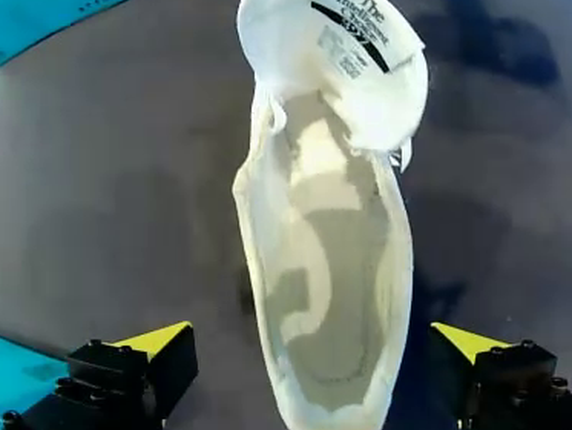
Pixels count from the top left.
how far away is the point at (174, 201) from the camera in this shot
approx. 10.0 inches

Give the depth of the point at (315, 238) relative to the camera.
approx. 9.1 inches

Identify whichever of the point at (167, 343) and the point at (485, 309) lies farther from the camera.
the point at (485, 309)

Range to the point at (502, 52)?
approx. 9.0 inches

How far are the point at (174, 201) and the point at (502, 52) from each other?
approx. 12.9 inches

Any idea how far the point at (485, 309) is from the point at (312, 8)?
approx. 9.3 inches

